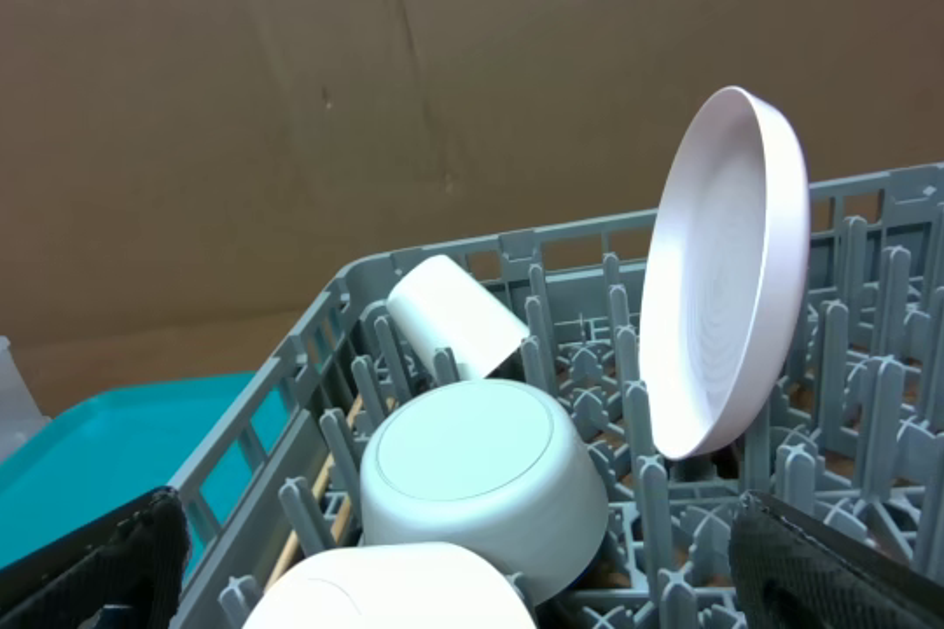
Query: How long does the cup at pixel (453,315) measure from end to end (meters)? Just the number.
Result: 0.089
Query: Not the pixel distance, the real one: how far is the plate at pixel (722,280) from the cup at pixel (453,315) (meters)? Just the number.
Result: 0.161
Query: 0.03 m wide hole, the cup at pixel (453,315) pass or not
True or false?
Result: false
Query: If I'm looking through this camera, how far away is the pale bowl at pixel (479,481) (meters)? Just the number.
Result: 0.222
